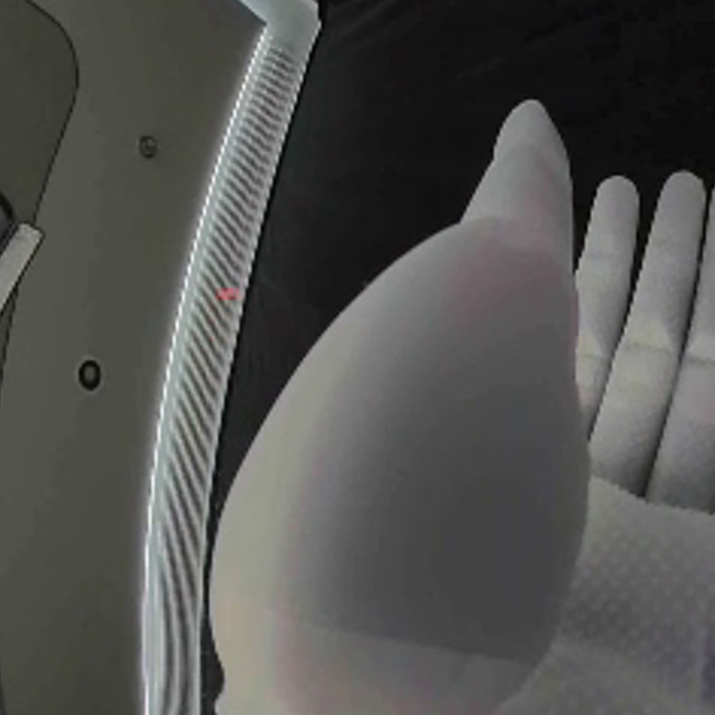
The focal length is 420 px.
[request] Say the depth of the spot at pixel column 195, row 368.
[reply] 1.43 m
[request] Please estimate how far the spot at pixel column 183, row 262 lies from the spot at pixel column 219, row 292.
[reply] 0.15 m
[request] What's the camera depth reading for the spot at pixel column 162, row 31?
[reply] 1.17 m
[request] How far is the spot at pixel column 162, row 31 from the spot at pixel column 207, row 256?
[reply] 0.63 m
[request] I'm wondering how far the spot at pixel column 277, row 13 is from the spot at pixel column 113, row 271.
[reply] 0.95 m
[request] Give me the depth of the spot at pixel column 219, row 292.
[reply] 1.44 m
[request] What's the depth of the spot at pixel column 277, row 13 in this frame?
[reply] 1.38 m
